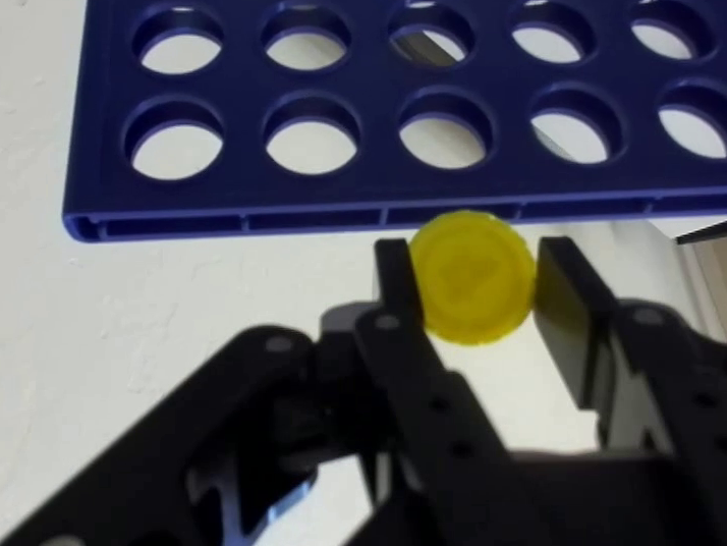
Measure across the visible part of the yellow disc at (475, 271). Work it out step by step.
Real size ~ 2.9 cm
Edges: (463, 211), (490, 343)
Size in the image = sqrt((490 - 463)**2 + (343 - 211)**2) = 135 px
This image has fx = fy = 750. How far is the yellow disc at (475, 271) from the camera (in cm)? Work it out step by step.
Depth = focal length * real size / size in the image = 750 * 2.9 / 135 = 16.1 cm
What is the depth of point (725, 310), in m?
1.357
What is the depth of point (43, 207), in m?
0.291
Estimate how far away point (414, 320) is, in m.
0.127
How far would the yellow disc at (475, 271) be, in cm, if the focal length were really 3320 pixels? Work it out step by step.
Depth = focal length * real size / size in the image = 3320 * 2.9 / 135 = 71.3 cm
